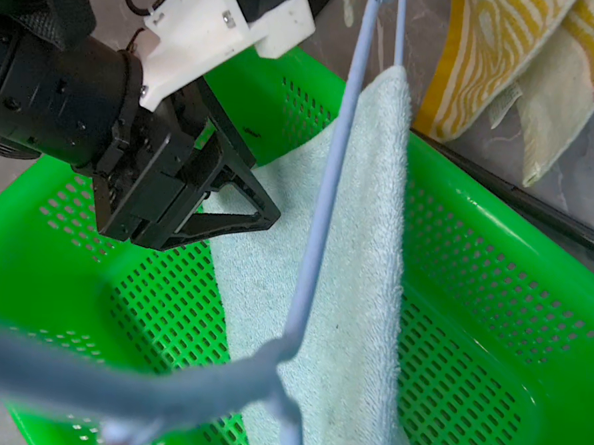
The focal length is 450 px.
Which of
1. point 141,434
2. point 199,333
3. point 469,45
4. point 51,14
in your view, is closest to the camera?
point 141,434

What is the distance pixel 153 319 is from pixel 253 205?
14.2 cm

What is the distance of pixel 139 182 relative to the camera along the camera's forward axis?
0.204m

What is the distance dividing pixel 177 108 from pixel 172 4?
0.043 m

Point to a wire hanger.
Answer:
(317, 237)

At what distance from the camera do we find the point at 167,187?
8.37 inches

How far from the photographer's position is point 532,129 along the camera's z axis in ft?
0.992

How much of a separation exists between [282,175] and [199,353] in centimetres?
14.0

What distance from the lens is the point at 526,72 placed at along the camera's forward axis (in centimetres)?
29.7

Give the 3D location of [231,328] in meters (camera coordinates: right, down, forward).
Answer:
(-0.048, 0.072, 0.323)

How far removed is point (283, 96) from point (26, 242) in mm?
200

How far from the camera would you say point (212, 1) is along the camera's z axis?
7.83 inches

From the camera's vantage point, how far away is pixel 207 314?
34.3 centimetres

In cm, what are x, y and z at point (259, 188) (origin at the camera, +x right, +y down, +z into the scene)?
(-2.2, -1.7, 25.2)

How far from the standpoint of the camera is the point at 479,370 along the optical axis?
31.1 cm

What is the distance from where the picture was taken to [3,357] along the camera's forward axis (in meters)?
0.077

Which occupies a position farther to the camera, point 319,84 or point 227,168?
point 319,84

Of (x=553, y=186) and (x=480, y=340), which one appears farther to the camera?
(x=553, y=186)
